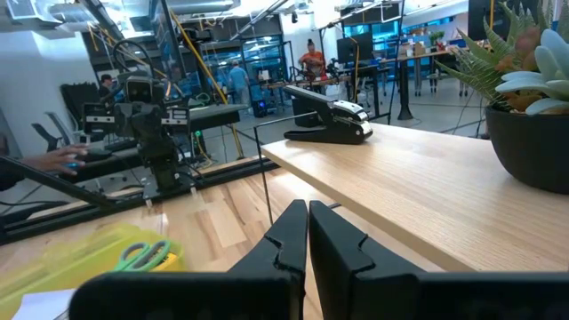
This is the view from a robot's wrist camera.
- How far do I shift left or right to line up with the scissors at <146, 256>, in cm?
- left 20.1cm
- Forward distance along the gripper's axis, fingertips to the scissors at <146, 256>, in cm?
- approximately 23.1cm
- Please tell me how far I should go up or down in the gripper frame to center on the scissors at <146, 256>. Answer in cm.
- down 20.9cm
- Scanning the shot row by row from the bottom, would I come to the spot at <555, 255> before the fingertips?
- yes
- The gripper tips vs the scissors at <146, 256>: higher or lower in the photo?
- higher
